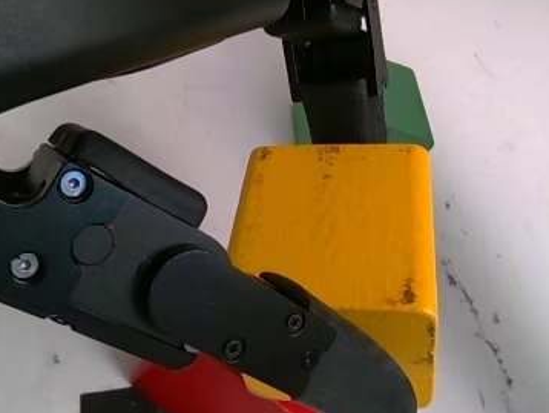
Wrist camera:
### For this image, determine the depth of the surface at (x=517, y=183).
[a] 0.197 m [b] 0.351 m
[b]

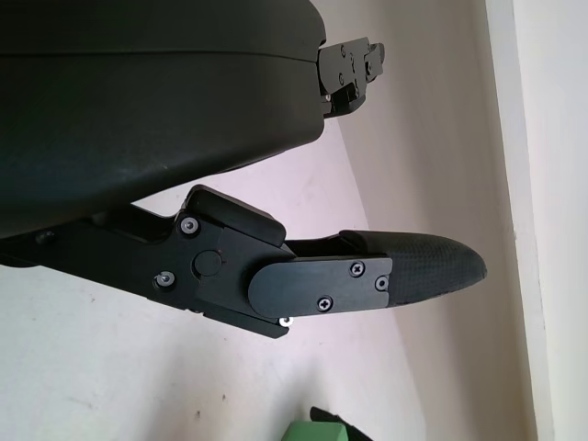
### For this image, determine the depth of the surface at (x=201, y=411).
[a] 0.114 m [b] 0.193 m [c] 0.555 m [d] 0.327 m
[b]

